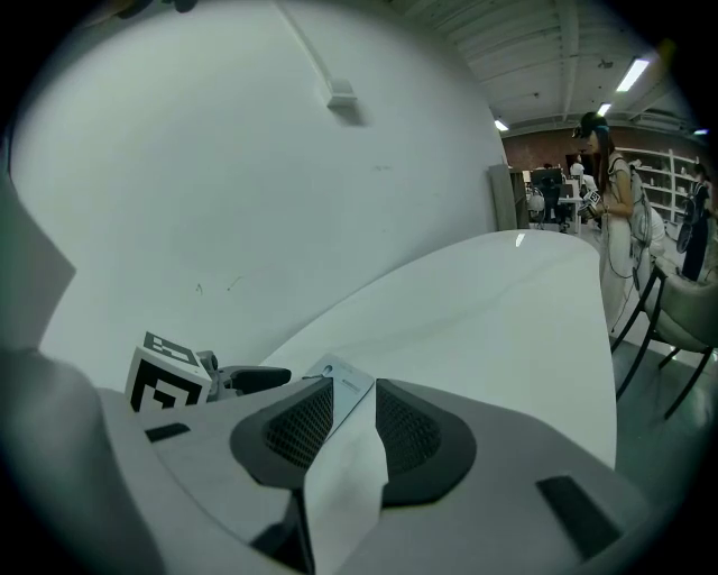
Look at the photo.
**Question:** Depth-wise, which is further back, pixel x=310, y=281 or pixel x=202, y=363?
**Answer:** pixel x=310, y=281

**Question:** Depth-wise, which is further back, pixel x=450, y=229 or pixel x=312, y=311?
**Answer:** pixel x=450, y=229

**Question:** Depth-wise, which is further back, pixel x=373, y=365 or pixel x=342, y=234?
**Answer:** pixel x=342, y=234

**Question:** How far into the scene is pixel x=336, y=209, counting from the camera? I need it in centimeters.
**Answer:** 41.5 cm

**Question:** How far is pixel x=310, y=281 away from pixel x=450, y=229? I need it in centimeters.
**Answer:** 65.3 cm

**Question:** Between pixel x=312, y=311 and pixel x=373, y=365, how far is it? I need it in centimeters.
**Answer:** 25.1 cm

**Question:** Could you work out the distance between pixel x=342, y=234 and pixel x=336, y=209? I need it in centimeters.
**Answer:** 6.7 cm

